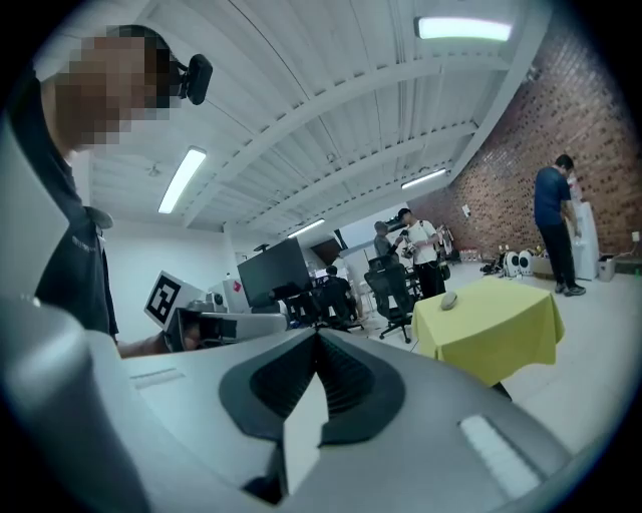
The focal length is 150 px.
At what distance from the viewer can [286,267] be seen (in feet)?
6.255

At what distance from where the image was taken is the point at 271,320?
173 mm

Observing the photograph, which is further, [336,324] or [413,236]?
[336,324]

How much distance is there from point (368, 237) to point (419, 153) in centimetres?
283.7

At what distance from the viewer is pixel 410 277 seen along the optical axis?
3319 mm

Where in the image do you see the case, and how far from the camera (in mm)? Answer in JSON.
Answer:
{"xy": [449, 300], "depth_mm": 679}

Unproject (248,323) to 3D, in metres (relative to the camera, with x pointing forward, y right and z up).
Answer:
(0.163, -0.085, -0.084)

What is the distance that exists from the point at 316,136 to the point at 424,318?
236.2cm

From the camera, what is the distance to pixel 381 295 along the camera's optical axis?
6.141 ft

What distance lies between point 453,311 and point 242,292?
2770 millimetres

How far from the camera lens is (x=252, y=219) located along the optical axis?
3.557 meters

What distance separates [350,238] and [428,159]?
10.726 feet

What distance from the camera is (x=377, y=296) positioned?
1.937 meters

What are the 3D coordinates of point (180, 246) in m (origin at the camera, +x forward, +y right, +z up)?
(2.201, -2.560, 0.120)

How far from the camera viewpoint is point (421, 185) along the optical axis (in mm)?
3798

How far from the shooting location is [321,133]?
176.3 centimetres

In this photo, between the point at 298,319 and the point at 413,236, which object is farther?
the point at 298,319

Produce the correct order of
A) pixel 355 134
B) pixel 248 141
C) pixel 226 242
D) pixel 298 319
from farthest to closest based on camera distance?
pixel 226 242 → pixel 298 319 → pixel 355 134 → pixel 248 141
